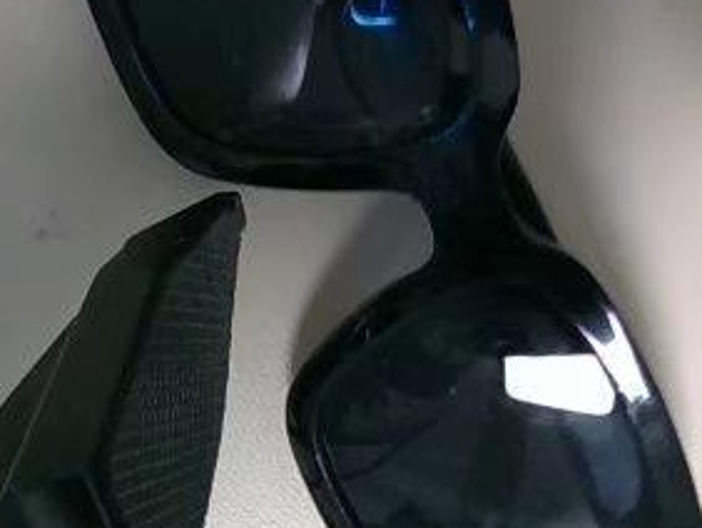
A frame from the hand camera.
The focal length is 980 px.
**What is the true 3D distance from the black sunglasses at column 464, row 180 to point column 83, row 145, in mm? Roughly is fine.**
52mm.

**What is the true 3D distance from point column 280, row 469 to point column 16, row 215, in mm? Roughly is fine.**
53mm.

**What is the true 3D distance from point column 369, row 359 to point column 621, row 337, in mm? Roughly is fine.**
35mm.

